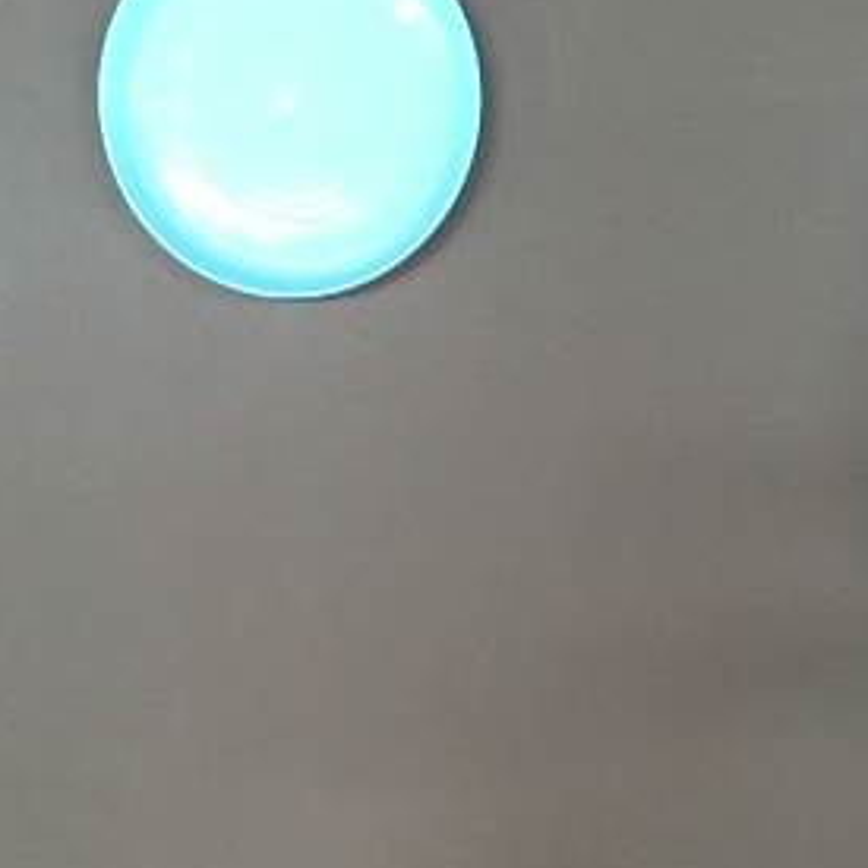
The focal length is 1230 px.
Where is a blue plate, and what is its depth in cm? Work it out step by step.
Pixel: (288, 55)
Endpoints: (99, 97), (481, 97)
Size in pixels = 481 - 99 = 382 px
True size ≈ 18.5 cm
Distance from the camera = focal length * true size / size in pixels = 1230 * 18.5 / 382 = 59.6 cm
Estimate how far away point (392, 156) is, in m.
0.60
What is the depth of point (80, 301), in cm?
62.5
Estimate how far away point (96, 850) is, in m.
0.68
